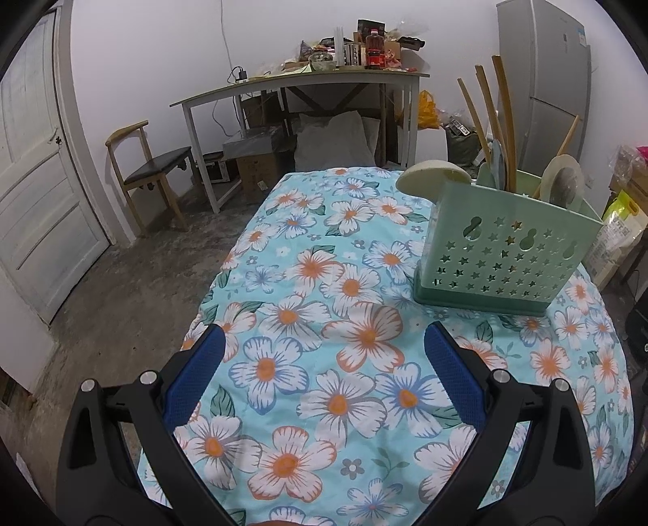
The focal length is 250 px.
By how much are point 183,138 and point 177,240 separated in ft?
3.087

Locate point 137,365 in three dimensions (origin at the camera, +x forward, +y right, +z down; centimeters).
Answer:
(67.2, -70.7, 40.7)

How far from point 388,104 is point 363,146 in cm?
58.8

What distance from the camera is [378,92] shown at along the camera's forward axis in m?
1.486

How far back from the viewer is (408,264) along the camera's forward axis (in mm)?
283

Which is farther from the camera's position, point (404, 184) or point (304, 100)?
point (304, 100)

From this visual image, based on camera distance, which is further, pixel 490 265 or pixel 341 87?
pixel 341 87

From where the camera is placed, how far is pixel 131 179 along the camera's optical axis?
41.24 inches

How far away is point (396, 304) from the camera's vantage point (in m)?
0.240

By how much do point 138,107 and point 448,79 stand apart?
7.805ft

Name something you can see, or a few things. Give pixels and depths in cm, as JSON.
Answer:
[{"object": "pale green utensil holder", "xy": [506, 259], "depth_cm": 18.6}, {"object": "cluttered side table", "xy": [308, 81], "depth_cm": 80.9}, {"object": "floral tablecloth", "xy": [324, 323], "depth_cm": 21.8}, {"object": "wooden chair", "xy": [150, 170], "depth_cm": 107.7}]

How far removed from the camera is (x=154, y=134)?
1.275 m

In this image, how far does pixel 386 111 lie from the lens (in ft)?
5.287

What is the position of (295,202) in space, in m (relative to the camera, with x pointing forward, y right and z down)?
(0.408, -0.050, -0.091)

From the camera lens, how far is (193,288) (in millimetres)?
959

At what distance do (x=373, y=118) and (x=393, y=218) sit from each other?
1.449 meters

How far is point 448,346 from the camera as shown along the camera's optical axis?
87 mm
